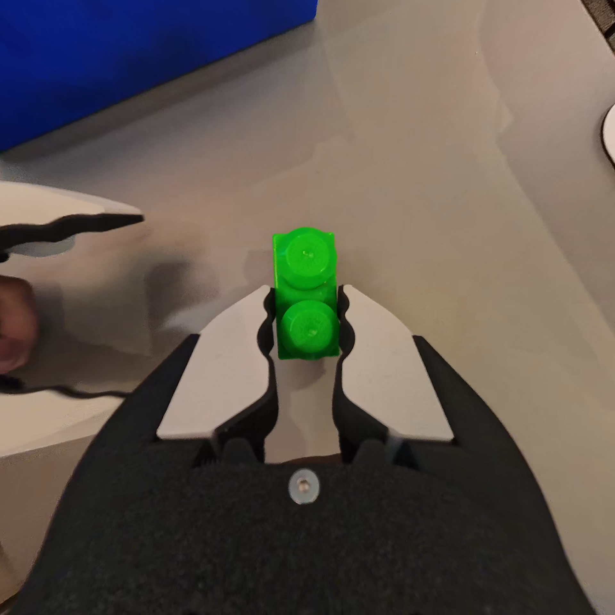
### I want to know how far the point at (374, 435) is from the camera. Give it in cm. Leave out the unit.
6.6

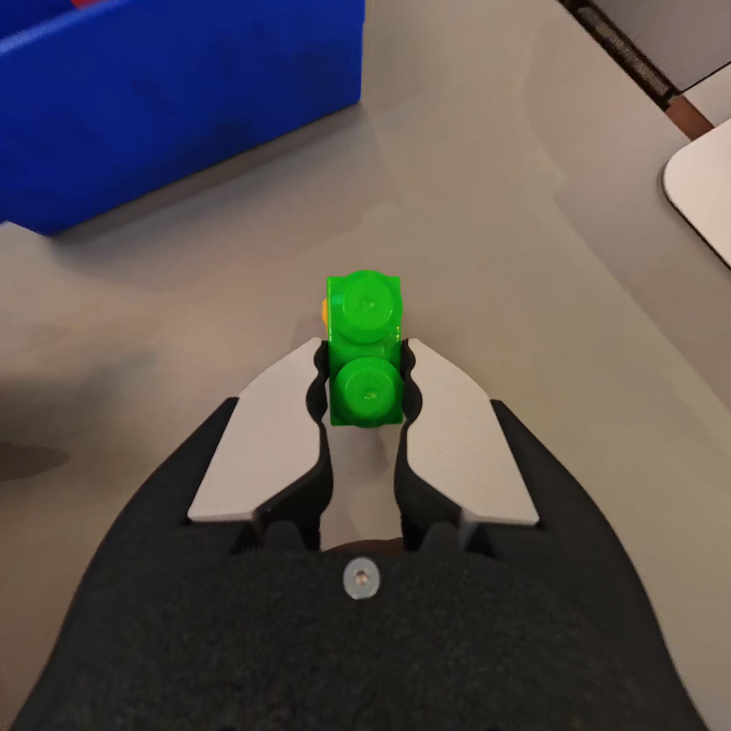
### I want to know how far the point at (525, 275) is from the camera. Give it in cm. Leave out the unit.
21.3

